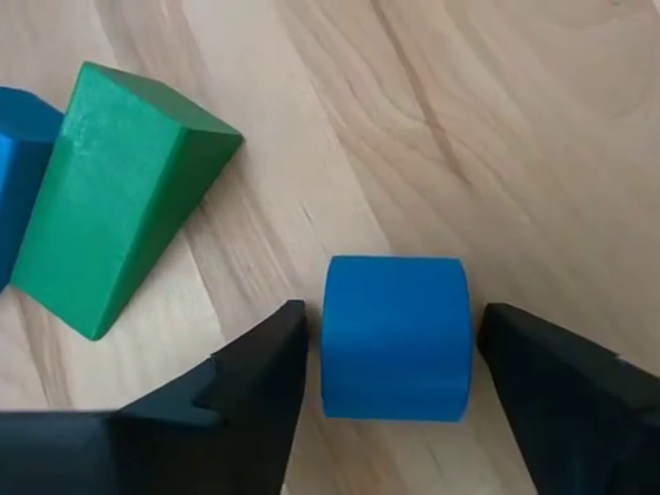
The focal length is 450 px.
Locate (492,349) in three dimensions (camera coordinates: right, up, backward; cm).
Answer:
(3.7, -2.3, -9.9)

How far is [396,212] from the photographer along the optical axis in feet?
0.358

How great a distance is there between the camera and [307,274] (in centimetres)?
10.9

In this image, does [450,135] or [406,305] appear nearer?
[406,305]

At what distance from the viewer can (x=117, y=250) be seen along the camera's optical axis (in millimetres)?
102

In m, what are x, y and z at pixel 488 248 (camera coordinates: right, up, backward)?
(0.038, 0.000, -0.106)

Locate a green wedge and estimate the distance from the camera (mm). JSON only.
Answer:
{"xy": [118, 194], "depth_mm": 99}

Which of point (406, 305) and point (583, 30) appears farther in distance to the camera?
point (583, 30)

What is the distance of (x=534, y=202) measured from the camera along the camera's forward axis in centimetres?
10.6

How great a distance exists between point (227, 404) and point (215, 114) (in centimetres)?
8.1

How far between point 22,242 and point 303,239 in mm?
66

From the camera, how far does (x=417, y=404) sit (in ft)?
0.279

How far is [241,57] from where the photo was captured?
12.0 centimetres

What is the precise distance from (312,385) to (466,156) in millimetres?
67

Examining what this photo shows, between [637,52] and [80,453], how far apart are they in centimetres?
14.1

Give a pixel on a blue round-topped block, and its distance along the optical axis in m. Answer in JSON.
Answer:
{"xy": [396, 337], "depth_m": 0.083}

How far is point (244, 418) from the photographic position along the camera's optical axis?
0.065 meters

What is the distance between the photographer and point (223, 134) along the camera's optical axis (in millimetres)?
105
